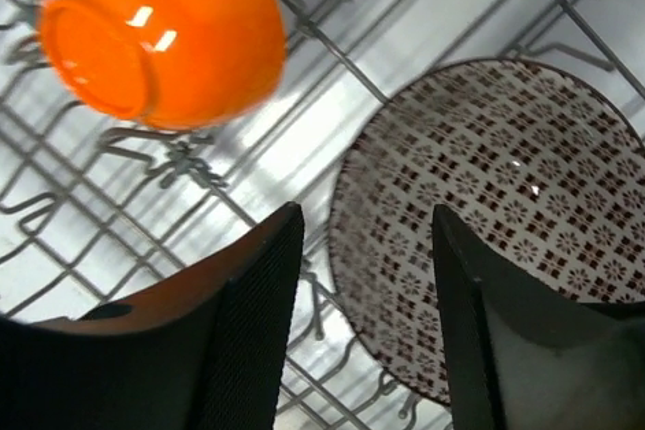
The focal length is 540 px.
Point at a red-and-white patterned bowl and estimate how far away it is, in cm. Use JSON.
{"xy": [512, 143], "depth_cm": 21.3}
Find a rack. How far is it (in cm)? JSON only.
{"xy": [351, 410], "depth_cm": 36.3}
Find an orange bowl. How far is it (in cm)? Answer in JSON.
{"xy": [162, 33], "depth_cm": 21.0}
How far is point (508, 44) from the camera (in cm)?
31.3
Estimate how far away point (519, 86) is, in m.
0.187
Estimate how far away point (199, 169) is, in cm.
31.5
